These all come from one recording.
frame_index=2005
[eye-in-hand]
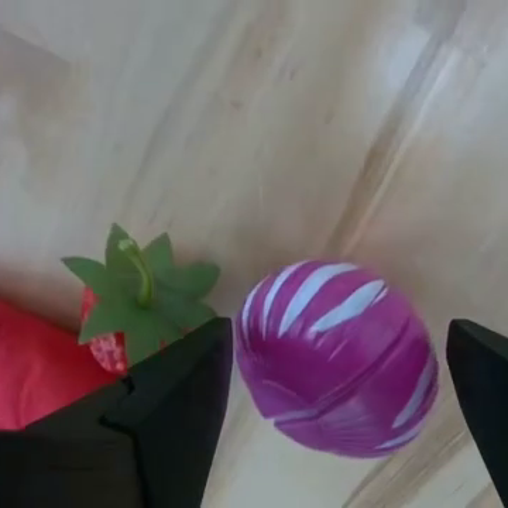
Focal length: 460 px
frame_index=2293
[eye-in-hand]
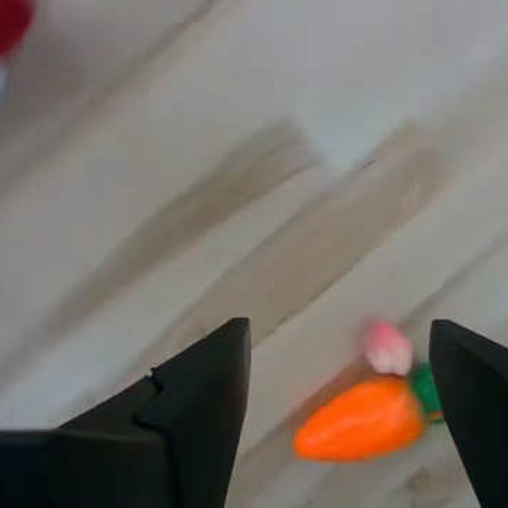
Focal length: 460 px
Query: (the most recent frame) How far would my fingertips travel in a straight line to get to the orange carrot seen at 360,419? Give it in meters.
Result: That's about 0.177 m.
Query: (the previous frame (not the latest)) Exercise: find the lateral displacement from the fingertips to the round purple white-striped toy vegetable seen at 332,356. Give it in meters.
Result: Best guess: 0.003 m to the left.
